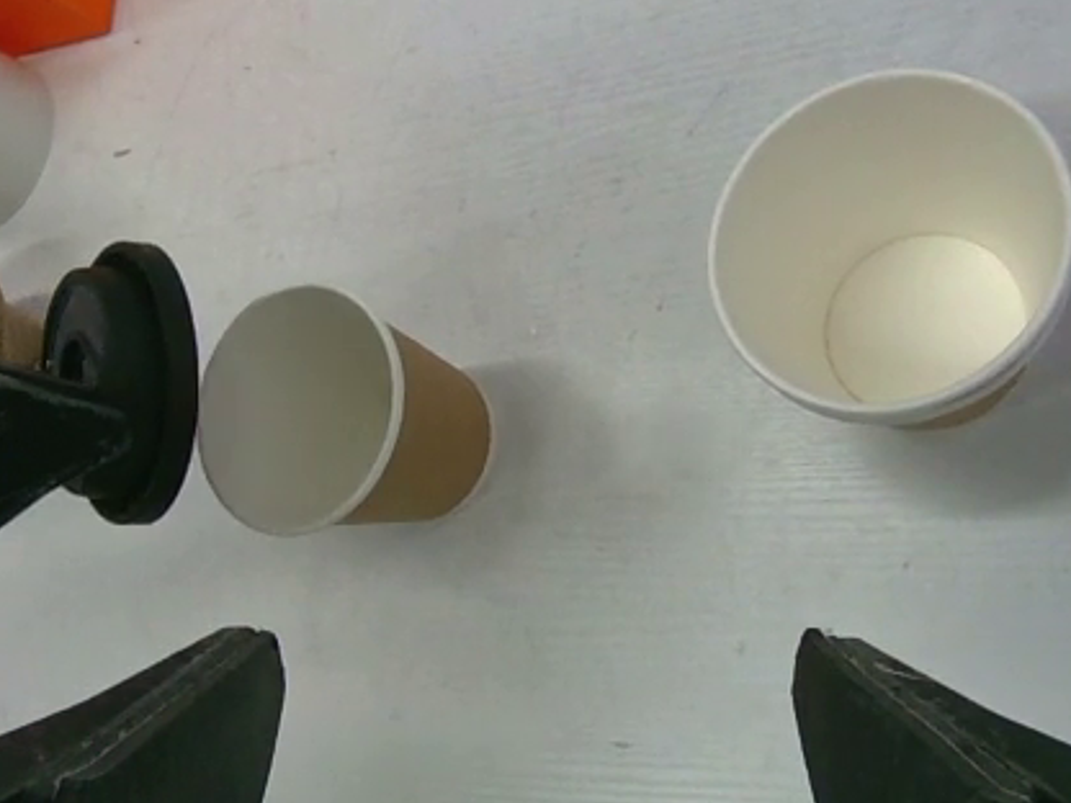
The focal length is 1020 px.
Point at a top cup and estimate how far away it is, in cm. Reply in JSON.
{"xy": [894, 225], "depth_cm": 31.7}
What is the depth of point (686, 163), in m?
0.389
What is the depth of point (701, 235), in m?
0.383
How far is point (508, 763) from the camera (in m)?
0.393
